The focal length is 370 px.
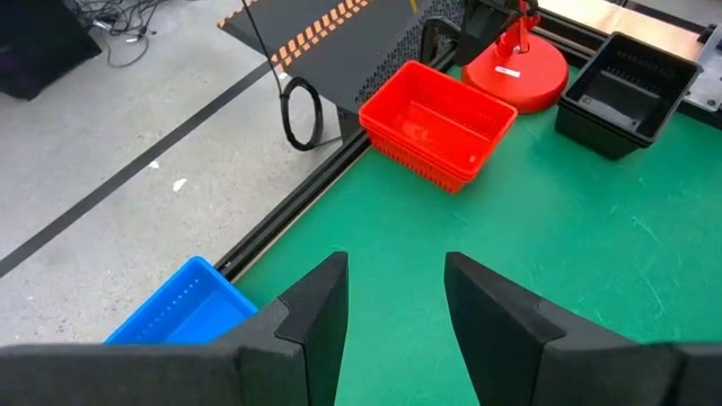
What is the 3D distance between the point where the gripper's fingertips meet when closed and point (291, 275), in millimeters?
321

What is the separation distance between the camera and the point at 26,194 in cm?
150.1

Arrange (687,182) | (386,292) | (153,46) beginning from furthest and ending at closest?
(153,46) > (687,182) > (386,292)

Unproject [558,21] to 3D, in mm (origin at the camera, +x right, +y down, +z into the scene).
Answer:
(304, -288, 565)

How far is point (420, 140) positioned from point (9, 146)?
2.039 m

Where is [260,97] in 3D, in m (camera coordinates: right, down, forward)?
(-0.479, -0.502, 1.679)

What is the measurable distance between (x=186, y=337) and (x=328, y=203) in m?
0.212

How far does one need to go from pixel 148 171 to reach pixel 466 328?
1.716m

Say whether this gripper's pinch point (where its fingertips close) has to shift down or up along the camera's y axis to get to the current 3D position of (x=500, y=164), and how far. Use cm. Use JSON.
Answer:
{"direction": "up", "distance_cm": 7.3}

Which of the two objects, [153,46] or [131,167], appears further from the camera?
[153,46]

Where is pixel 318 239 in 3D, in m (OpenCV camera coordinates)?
(-0.053, 0.039, 0.430)

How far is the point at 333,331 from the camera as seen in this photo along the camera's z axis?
81 millimetres

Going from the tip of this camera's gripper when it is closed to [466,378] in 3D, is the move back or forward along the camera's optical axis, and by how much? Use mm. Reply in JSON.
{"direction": "forward", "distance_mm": 242}

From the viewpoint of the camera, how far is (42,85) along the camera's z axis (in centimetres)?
177.4

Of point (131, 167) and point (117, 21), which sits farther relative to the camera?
point (117, 21)

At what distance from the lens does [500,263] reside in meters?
0.405

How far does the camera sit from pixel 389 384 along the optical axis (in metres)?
0.352

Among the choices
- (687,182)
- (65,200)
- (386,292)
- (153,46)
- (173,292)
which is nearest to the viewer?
(173,292)

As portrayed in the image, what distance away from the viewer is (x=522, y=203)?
0.439 metres

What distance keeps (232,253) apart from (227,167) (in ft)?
3.921

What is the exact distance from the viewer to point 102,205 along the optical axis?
1.453 metres

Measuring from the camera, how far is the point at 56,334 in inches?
47.90

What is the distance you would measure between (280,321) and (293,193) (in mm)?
386

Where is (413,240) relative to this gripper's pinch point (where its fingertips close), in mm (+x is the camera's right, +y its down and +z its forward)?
(47, 21, 314)

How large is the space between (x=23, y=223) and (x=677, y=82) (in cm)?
201.4

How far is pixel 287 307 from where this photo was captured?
0.230 feet

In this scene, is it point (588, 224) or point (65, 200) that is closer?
point (588, 224)
